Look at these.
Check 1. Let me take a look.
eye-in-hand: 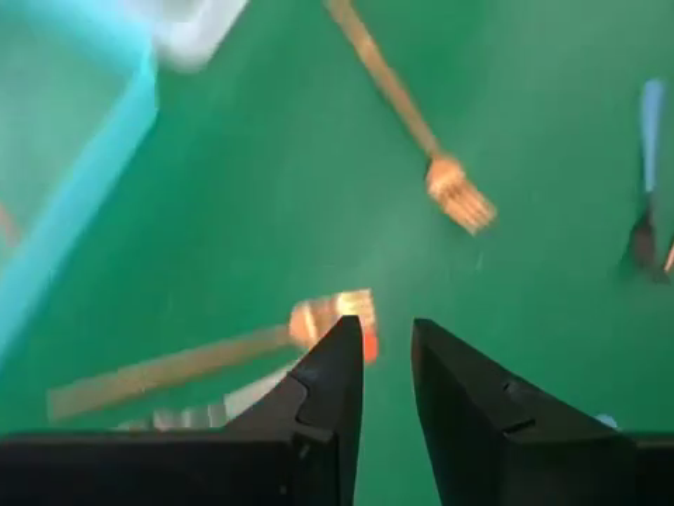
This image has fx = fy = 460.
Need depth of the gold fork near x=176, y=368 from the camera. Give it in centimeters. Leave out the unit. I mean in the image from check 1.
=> 30.2
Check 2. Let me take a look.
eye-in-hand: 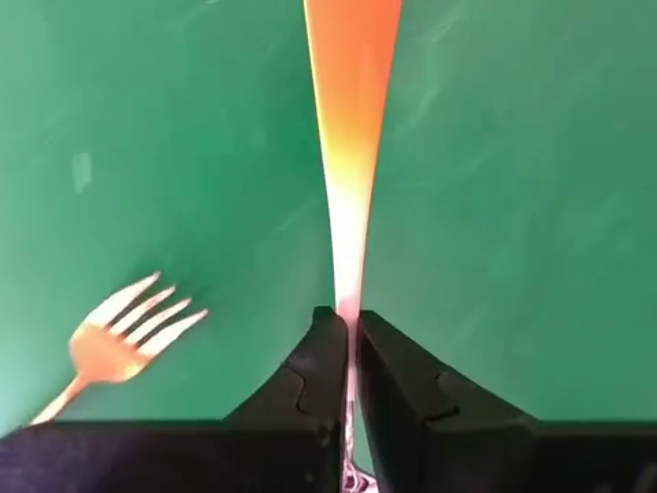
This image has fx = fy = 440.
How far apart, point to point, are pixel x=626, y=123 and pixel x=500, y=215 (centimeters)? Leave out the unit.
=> 4.3
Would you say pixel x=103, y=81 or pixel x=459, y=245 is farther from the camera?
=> pixel x=459, y=245
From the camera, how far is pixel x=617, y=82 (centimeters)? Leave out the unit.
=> 12.8
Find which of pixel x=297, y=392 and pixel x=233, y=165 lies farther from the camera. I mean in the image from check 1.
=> pixel x=233, y=165
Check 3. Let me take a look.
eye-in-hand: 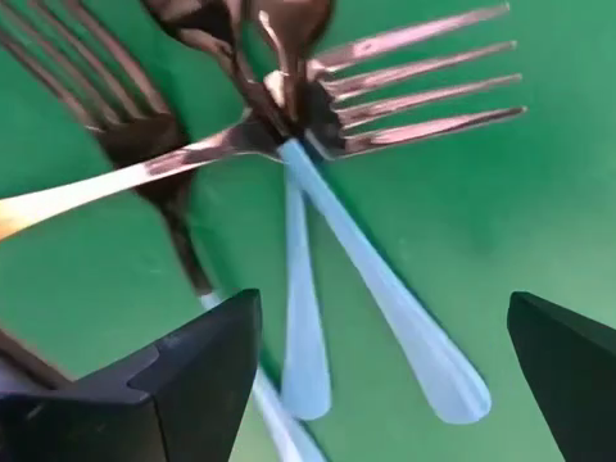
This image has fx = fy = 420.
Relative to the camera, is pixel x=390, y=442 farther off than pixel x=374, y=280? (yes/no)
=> Yes
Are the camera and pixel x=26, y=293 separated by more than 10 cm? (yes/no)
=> Yes
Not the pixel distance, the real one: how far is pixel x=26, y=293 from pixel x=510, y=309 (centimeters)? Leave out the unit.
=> 17.5
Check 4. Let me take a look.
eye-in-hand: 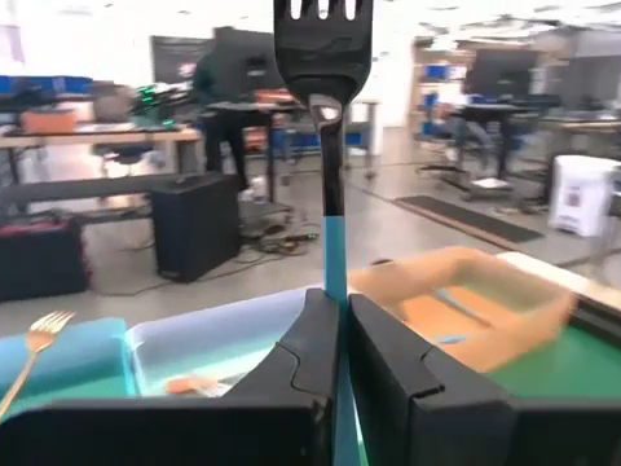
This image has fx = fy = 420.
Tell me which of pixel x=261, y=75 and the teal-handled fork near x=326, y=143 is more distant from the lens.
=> pixel x=261, y=75
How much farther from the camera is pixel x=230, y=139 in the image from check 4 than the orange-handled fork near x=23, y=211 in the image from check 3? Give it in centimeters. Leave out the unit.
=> 298.3
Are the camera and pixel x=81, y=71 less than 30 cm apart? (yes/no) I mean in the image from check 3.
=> Yes
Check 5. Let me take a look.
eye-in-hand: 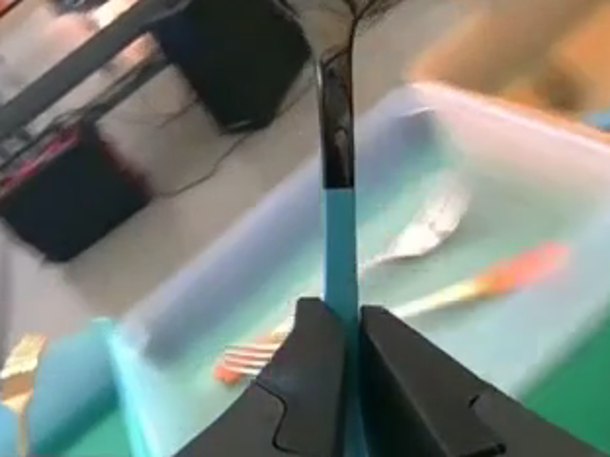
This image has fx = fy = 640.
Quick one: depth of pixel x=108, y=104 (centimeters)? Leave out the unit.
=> 304.0
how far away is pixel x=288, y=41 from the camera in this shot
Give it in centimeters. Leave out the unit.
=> 261.5
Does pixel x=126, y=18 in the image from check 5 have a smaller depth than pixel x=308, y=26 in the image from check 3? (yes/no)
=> No
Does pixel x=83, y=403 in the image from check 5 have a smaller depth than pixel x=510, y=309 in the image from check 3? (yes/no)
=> No
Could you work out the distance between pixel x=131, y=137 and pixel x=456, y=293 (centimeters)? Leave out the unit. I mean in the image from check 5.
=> 305.5
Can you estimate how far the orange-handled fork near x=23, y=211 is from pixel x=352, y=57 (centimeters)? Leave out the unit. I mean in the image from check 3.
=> 12.4
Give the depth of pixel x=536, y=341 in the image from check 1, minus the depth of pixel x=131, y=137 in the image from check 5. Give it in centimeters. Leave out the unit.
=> -287.6
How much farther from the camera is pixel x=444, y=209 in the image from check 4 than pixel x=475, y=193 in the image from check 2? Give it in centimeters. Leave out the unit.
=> 387.7
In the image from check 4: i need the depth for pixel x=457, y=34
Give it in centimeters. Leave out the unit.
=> 518.4
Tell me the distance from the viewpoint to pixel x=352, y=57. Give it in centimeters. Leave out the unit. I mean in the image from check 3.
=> 10.6
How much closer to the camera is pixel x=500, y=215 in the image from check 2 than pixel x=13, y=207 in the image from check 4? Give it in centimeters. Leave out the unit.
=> 239.2
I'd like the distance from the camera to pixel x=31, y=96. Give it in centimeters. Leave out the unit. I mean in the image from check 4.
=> 276.3
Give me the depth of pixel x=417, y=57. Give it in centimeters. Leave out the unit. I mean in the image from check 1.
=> 34.5
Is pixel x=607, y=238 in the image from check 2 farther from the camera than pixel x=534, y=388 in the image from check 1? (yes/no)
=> Yes
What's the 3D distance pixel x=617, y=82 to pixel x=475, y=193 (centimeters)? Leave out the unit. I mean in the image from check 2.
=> 4.8
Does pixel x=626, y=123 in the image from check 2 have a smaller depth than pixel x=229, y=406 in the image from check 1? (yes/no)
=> Yes
